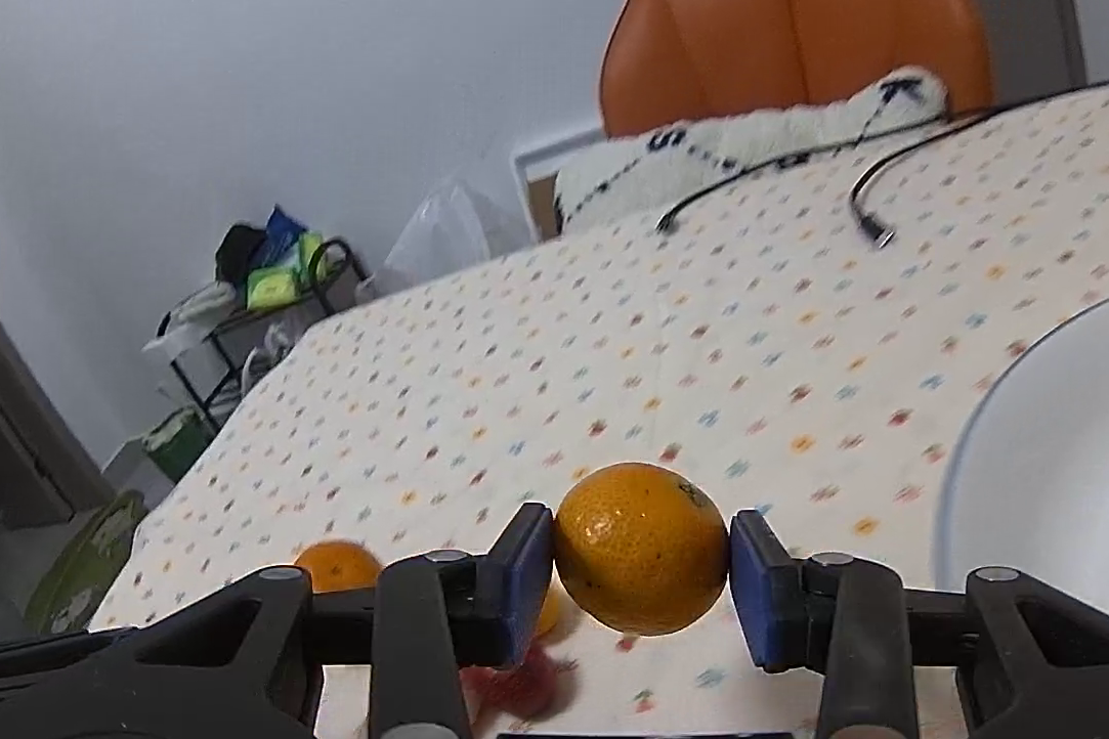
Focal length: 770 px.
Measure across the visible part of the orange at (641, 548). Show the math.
True size: about 3.1 cm
Edges: (641, 463), (641, 634)
Apparent size = 634 - 463 = 171 px
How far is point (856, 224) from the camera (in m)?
0.401
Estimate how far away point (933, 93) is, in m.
0.702
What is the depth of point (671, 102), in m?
0.896
